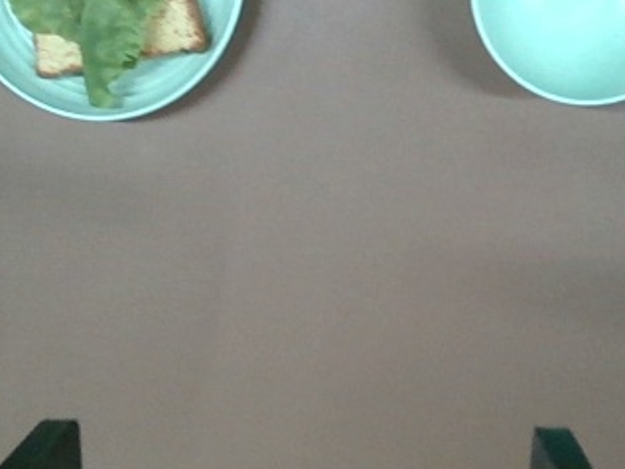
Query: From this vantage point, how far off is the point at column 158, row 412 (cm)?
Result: about 57.7 cm
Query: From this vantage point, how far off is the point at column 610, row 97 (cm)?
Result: about 42.2 cm
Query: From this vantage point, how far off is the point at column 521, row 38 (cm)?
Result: about 45.3 cm
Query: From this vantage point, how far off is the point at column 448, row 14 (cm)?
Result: about 47.9 cm
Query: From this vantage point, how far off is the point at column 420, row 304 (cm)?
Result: about 52.6 cm
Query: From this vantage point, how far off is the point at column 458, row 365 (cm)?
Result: about 53.2 cm
